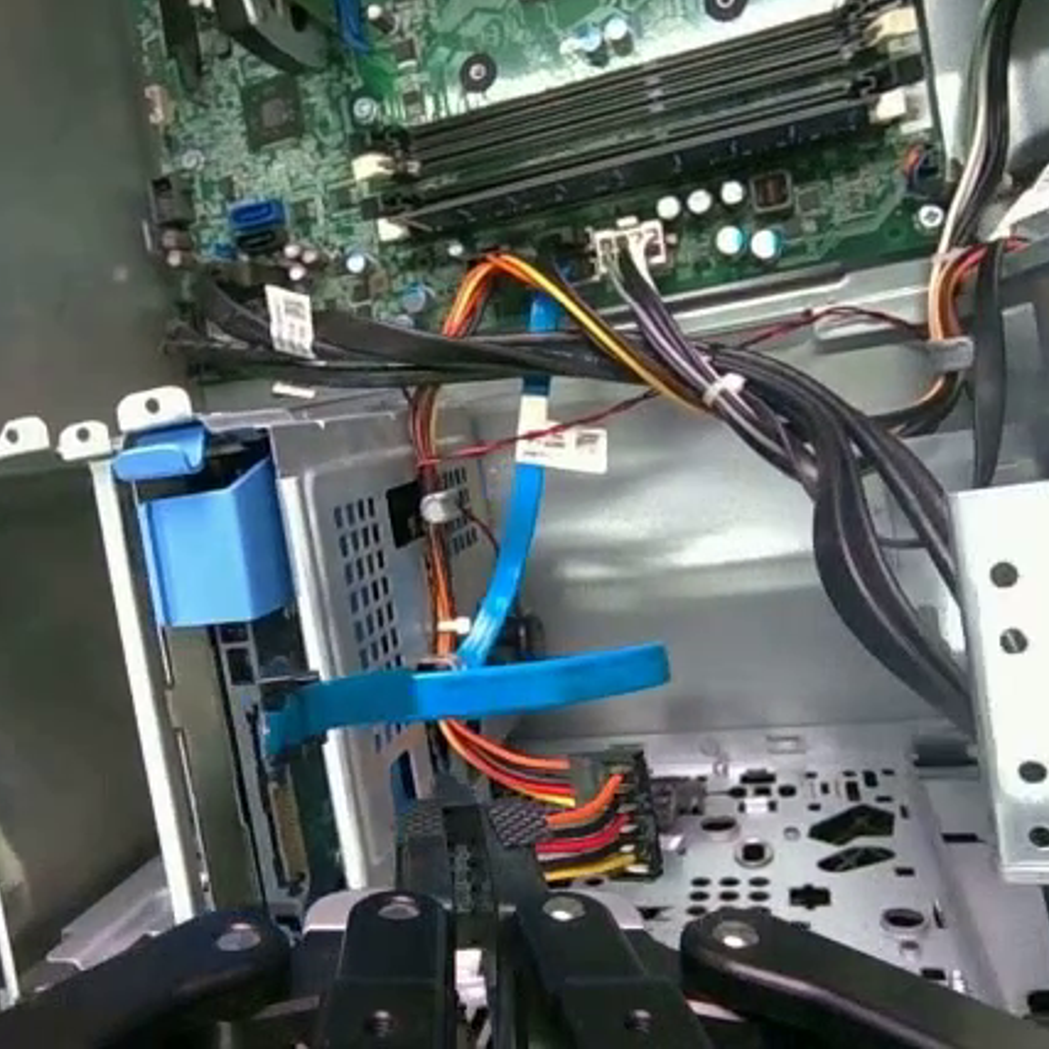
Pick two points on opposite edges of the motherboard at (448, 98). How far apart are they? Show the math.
True size: about 24.5 cm
Edge pixels: (148, 98), (927, 98)
Size in the image = 927 - 148 = 779 px
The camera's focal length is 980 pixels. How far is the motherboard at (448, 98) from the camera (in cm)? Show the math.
Distance = focal length * true size / size in the image = 980 * 24.5 / 779 = 30.8 cm
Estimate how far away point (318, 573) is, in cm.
20.1
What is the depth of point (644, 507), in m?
0.319
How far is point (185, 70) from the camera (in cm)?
32.9
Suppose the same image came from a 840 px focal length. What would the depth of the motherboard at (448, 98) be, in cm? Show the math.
Distance = focal length * true size / size in the image = 840 * 24.5 / 779 = 26.4 cm
